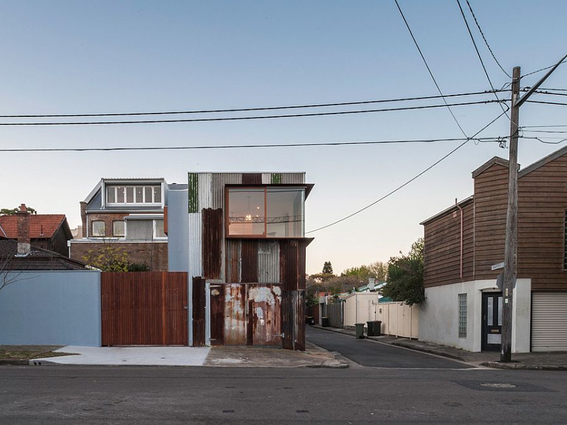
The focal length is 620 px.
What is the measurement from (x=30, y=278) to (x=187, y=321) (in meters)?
5.36

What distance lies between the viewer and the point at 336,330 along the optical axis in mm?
44859

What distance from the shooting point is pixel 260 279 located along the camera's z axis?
69.1 feet

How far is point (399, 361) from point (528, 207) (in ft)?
24.2

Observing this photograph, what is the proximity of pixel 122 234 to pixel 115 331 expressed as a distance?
35.8m

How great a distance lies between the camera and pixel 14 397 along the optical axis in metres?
9.87

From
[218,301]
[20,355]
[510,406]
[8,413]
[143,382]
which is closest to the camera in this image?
[8,413]

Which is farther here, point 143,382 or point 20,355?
point 20,355

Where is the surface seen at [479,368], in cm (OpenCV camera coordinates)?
(555, 443, 1791)

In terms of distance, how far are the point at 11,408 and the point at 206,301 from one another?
1159cm

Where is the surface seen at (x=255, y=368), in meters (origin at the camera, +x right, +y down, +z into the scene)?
(-0.70, 3.94, 15.56)

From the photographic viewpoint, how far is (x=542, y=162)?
22060 millimetres

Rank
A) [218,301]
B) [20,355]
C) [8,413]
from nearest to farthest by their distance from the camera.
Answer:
[8,413] < [20,355] < [218,301]

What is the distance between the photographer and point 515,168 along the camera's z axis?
18695mm

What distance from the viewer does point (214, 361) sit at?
16.5 meters

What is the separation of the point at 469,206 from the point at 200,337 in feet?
37.3

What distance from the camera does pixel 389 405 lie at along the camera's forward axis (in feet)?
32.7

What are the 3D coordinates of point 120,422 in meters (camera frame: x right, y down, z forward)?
(-2.19, 2.82, 8.18)

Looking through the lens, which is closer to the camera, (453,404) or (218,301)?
(453,404)

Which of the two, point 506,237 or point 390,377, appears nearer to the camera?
point 390,377

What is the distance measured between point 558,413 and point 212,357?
10.0m

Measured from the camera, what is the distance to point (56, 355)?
54.8 feet

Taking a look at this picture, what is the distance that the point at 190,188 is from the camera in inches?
818
